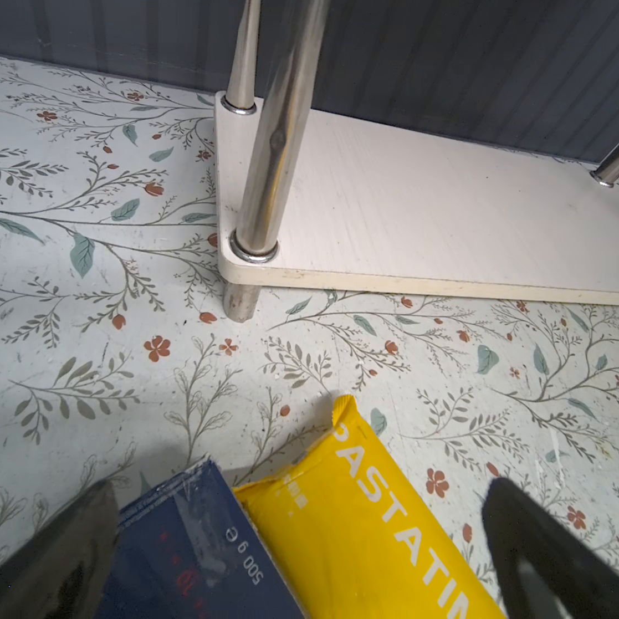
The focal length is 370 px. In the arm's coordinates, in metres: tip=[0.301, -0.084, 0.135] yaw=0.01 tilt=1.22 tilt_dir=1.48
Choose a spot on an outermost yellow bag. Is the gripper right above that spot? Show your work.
Outermost yellow bag: at (368, 557)
Where the gripper would land: (244, 564)
Error right in the image: about 0.062 m
Error up in the image: about 0.005 m
Image right, in the arm's axes = (cos(yaw), sin(yaw)) = (cos(0.01), sin(0.01)) = (1.000, 0.010)
Image up, in the arm's axes = (-sin(yaw), cos(yaw)) = (-0.010, 1.000)
Move = error right * image right + error up * image up = 0.062 * (1.000, 0.010) + 0.005 * (-0.010, 1.000) = (0.062, 0.006) m
Goal = tip + move = (0.301, -0.084) + (0.062, 0.006) = (0.363, -0.078) m
Distance to move = sqrt(0.062^2 + 0.006^2) = 0.062 m
Lined up (within 0.02 m)? 0.062 >= 0.02, so no
